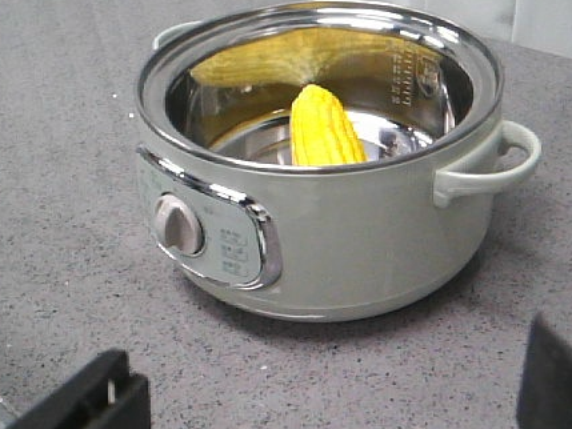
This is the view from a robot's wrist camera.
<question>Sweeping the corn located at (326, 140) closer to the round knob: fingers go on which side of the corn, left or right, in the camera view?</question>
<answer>right</answer>
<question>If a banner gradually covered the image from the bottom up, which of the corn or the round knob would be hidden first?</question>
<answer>the round knob</answer>
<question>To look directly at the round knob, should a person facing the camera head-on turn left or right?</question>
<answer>right</answer>
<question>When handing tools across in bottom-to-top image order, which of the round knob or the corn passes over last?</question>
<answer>the corn</answer>
